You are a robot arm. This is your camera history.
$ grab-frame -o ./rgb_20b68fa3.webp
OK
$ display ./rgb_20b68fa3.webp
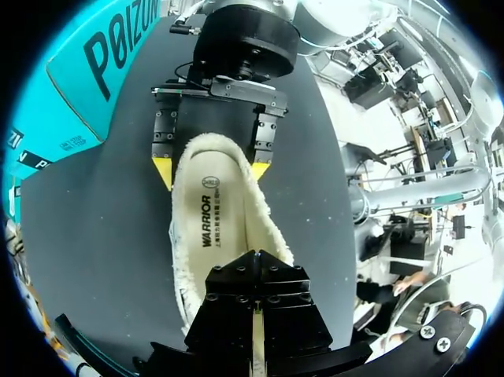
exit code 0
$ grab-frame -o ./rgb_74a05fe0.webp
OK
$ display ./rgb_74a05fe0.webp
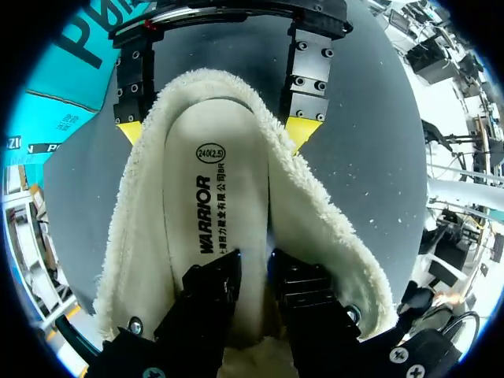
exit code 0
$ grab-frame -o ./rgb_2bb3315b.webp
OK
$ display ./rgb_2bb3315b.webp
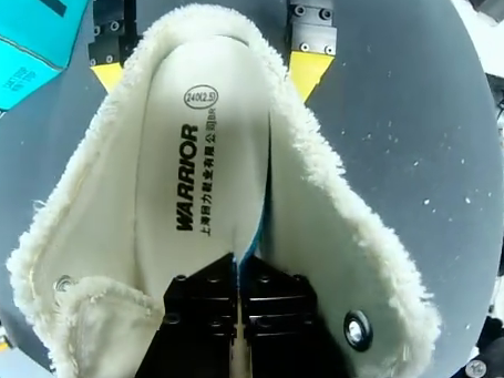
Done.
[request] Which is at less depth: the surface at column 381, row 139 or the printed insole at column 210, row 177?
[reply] printed insole at column 210, row 177
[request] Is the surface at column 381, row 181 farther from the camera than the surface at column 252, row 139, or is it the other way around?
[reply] surface at column 381, row 181
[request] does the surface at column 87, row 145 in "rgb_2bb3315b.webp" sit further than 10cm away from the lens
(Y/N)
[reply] N
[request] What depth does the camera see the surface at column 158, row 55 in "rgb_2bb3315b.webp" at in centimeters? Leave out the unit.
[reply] 8.5
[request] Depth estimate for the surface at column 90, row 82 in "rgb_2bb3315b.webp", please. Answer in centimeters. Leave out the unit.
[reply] 13.7
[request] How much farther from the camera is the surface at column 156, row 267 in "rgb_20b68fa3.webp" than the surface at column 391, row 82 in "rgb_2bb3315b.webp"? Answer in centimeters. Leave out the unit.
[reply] 3.2
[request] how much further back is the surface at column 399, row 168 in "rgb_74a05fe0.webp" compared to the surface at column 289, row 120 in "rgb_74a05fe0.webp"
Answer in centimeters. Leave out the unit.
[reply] 4.4
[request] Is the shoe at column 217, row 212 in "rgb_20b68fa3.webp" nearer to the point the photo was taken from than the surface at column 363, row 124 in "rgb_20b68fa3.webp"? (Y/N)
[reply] Y
